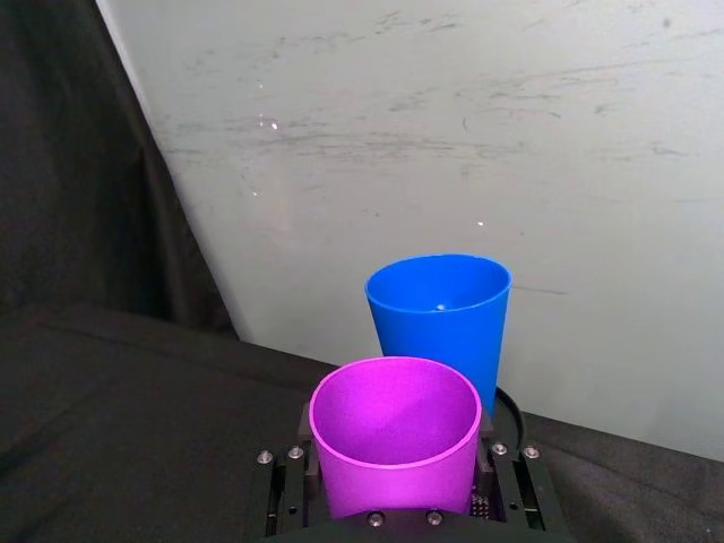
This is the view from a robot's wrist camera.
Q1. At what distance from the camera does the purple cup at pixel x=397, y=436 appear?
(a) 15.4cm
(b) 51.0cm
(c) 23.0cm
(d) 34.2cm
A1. (a)

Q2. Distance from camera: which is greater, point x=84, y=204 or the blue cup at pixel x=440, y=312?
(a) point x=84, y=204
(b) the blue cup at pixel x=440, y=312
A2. (a)

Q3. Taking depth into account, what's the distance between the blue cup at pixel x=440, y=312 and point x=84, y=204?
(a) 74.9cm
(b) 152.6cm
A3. (a)

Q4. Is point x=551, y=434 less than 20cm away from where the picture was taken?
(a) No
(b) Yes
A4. (a)

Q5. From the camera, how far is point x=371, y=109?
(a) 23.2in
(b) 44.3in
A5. (a)

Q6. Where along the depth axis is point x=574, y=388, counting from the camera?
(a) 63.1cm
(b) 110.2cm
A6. (a)

